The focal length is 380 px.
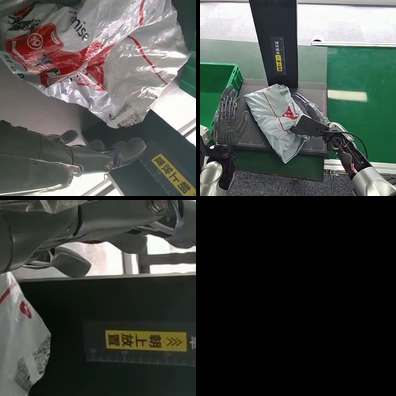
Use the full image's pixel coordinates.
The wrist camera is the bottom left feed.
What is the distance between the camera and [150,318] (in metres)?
0.410

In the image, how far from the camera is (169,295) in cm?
39.7

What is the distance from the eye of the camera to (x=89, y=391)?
1.507 feet

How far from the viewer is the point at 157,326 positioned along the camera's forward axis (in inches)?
16.04

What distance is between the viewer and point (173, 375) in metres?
0.408

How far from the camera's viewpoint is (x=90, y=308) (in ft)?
1.440

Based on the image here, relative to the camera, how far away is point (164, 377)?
1.356 ft

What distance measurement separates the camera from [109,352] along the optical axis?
1.439 ft

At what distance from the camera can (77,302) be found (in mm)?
445
